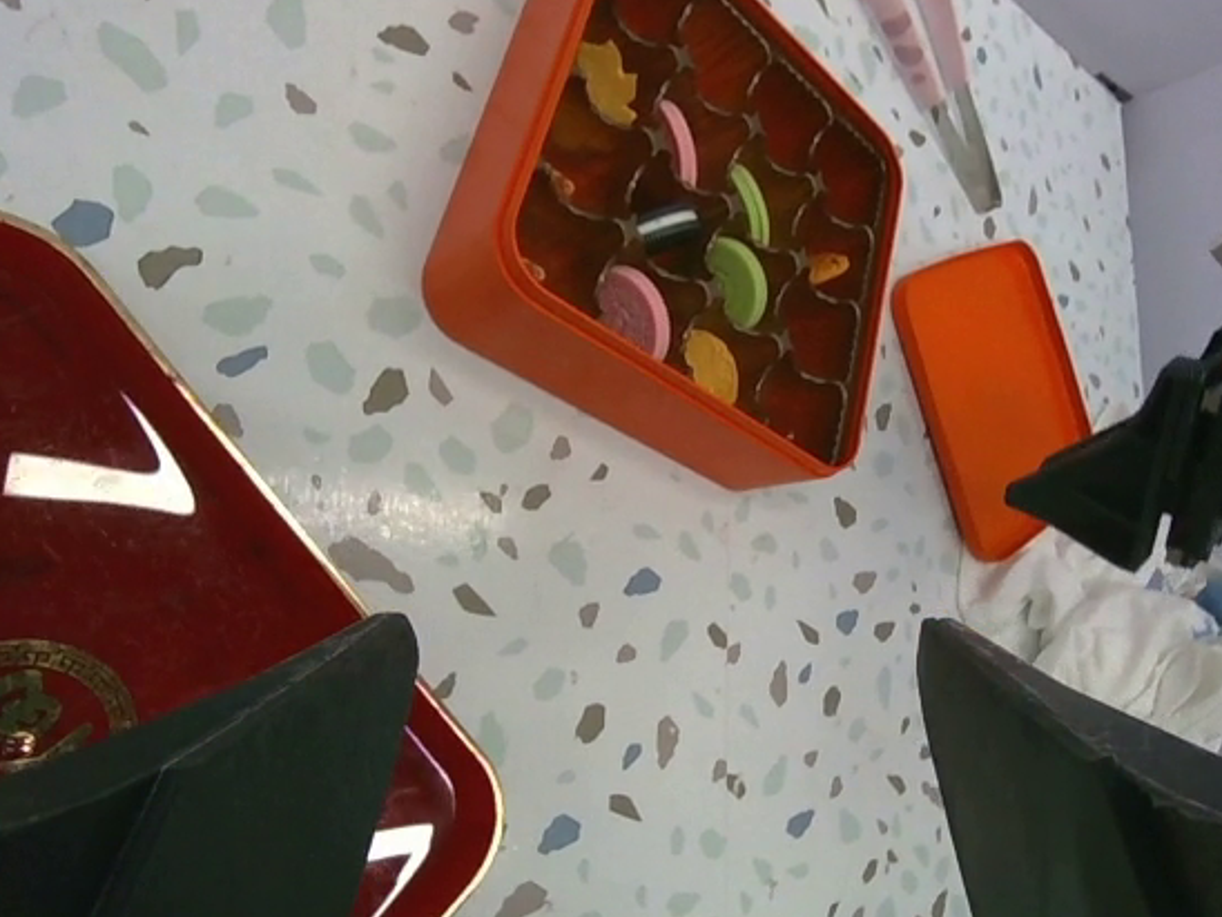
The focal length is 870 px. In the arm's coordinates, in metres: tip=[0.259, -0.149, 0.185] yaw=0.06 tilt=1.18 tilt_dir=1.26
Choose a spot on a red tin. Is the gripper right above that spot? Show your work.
Red tin: at (208, 596)
Where the gripper would land: (319, 649)
Offset right in the picture ≈ -0.034 m
Offset up in the picture ≈ 0.014 m
Picture right, in the arm's axes = (cos(yaw), sin(yaw)) = (cos(0.06), sin(0.06)) = (0.998, 0.060)
Picture up, in the arm's axes = (-sin(yaw), cos(yaw)) = (-0.060, 0.998)
Move = offset right · picture right + offset up · picture up = -0.034 · (0.998, 0.060) + 0.014 · (-0.060, 0.998) = (-0.035, 0.012) m
New position = tip + move = (0.259, -0.149) + (-0.035, 0.012) = (0.224, -0.137) m
Length of the move = √((-0.035)² + 0.012²) = 0.037 m
Lined up (within 0.02 m)? 0.037 ≥ 0.02, so no
